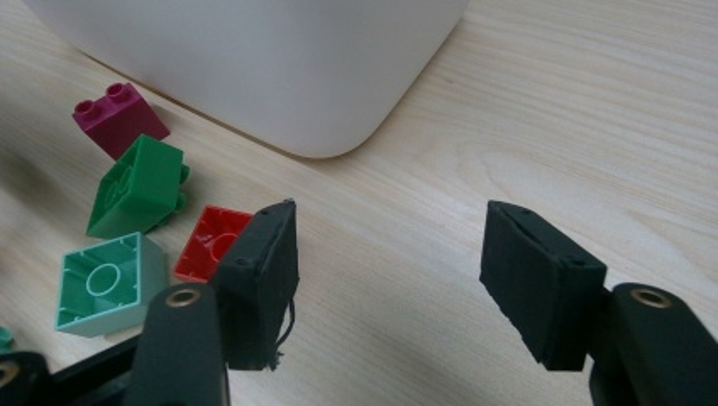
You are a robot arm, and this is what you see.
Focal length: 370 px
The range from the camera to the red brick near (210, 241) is 15.2 centimeters.
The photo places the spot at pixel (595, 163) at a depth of 18.0 centimeters.
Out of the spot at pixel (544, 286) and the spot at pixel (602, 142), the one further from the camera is the spot at pixel (602, 142).
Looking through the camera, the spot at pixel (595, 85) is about 20.5 centimeters away.
